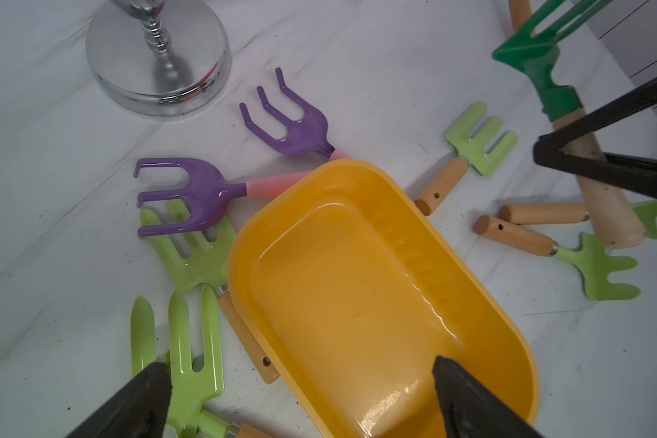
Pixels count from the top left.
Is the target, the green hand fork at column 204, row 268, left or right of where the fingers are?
left
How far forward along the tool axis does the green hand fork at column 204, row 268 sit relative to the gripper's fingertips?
around 14 centimetres
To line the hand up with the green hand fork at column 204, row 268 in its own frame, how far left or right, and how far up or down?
8 centimetres to the left; 6 centimetres down
